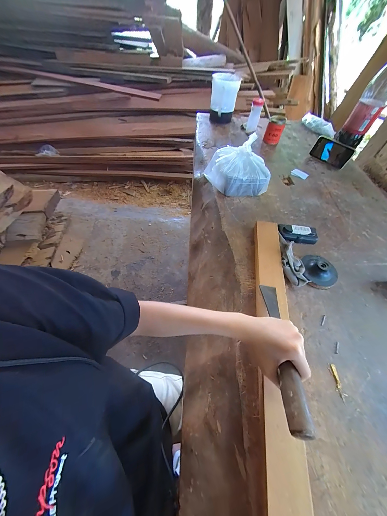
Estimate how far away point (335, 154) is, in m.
0.692
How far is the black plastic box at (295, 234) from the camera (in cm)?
51.0
